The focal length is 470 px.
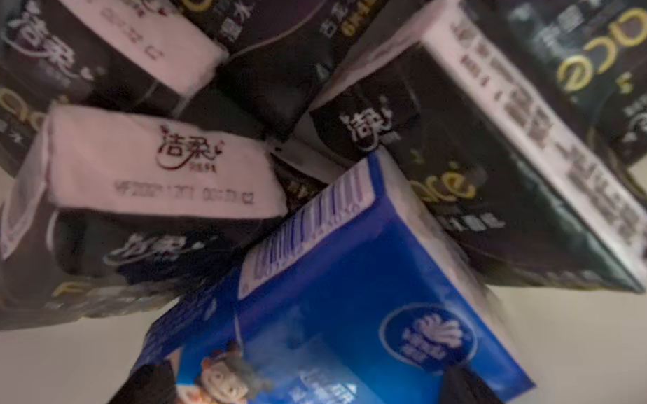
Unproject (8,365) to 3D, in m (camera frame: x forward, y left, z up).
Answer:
(0.115, 0.074, -0.035)

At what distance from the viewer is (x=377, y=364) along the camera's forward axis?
9.7 centimetres

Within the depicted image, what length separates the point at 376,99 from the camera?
0.292 feet

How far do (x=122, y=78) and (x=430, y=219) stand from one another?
6.6cm

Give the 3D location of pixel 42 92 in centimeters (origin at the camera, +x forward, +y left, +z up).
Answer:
(9.0, 5.6, 2.0)

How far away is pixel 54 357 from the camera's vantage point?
12.3 centimetres

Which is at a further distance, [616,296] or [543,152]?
[616,296]

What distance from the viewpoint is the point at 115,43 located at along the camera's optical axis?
0.267ft

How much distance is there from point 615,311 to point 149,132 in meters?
0.101

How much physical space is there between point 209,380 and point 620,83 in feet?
0.334

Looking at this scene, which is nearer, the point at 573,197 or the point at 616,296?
the point at 573,197

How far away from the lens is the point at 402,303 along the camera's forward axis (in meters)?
0.090

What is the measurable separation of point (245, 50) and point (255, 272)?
0.146ft

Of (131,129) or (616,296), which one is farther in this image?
(616,296)

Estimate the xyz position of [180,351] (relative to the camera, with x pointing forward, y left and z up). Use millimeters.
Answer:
(104, 31, -29)

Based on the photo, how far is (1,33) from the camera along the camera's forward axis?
3.27 inches

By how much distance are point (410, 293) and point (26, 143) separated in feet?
0.279

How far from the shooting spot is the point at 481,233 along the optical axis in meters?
0.099

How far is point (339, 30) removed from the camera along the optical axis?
0.316 feet

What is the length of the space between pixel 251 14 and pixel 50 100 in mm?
44

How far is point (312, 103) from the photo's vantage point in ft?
0.346
